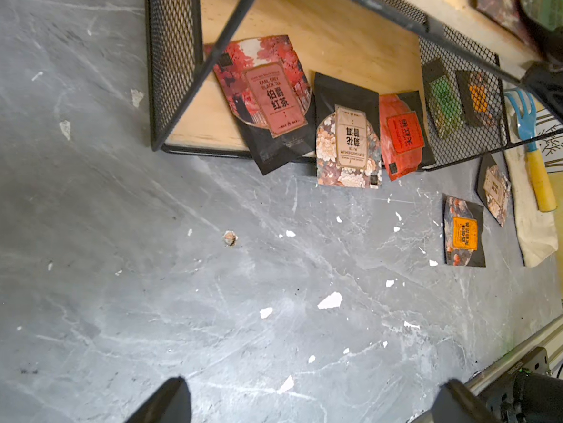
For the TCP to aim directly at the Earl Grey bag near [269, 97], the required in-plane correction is 2.8 cm to the left and 5.4 cm up.
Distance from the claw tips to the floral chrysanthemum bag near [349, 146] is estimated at 21.9 cm.
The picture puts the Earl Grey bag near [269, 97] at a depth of 23.8 cm.
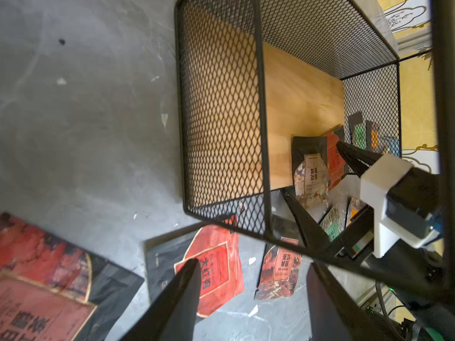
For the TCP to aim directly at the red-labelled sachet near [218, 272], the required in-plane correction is 3.1 cm to the left and 8.6 cm down.
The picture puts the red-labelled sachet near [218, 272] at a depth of 18.7 cm.
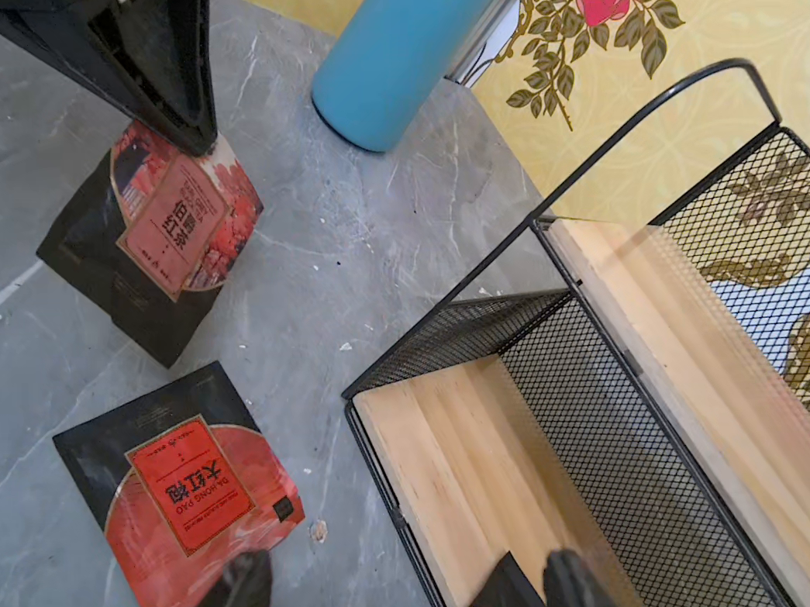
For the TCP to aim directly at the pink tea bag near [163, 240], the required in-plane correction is 9.6 cm to the left and 0.8 cm up.
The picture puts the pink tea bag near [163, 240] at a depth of 20.8 cm.
